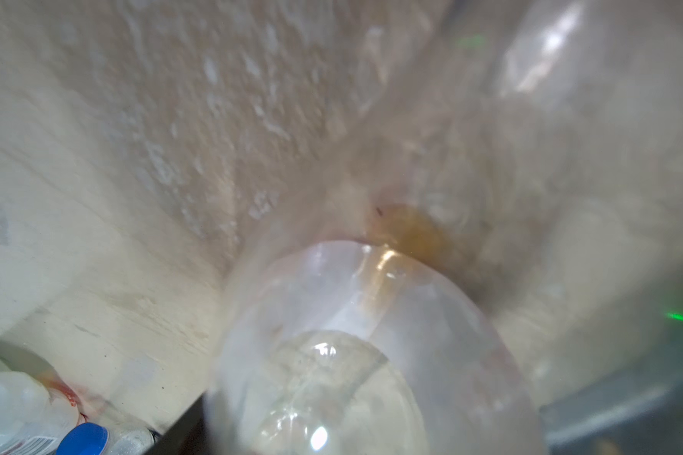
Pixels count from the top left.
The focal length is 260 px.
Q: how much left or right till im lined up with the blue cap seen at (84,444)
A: left: 225 millimetres
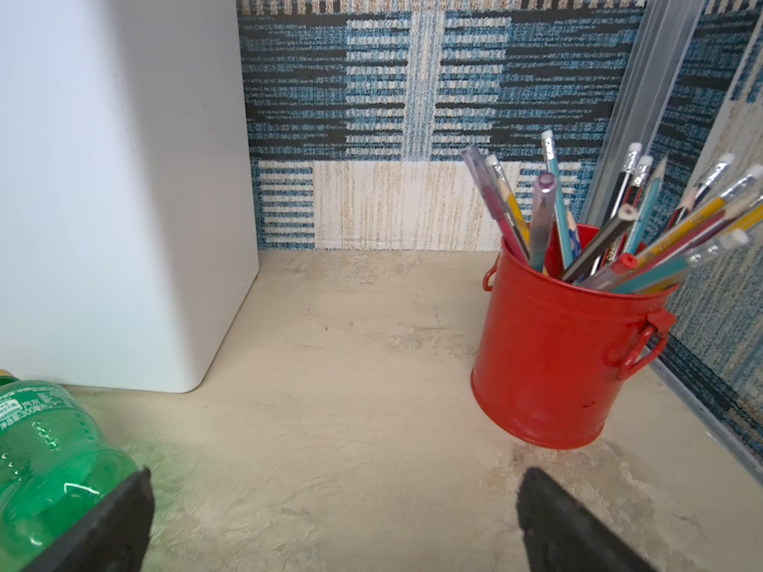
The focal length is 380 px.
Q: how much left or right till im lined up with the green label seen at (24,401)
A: left: 169 millimetres
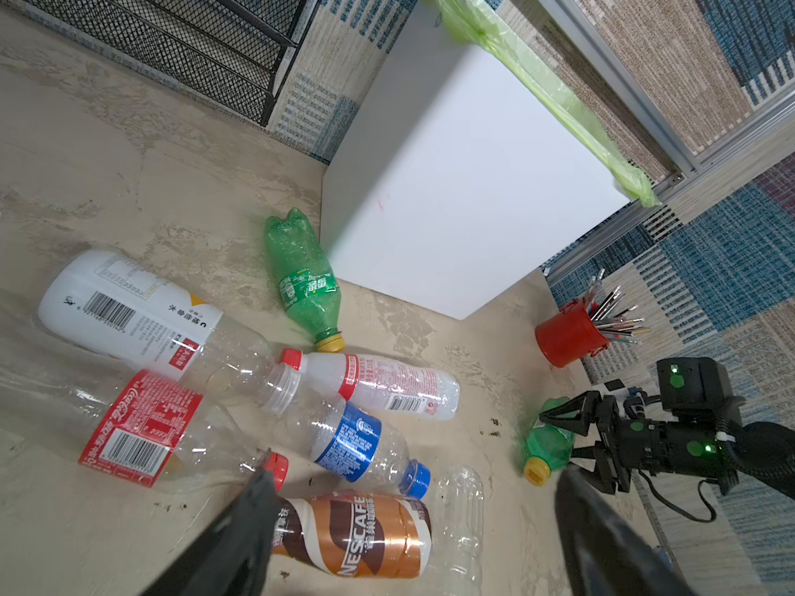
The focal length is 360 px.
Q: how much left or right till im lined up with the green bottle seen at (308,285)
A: left: 111 millimetres
